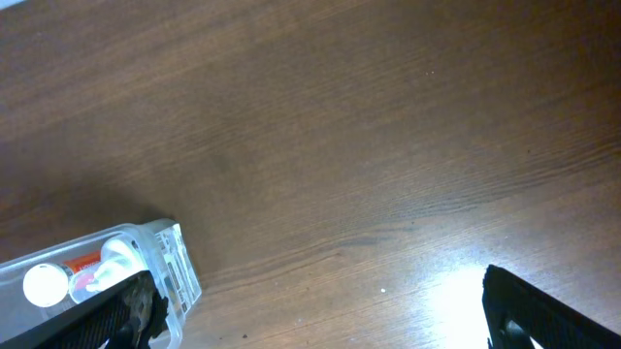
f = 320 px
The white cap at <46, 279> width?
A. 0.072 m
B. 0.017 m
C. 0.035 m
C
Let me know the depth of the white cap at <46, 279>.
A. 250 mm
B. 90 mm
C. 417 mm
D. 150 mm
A
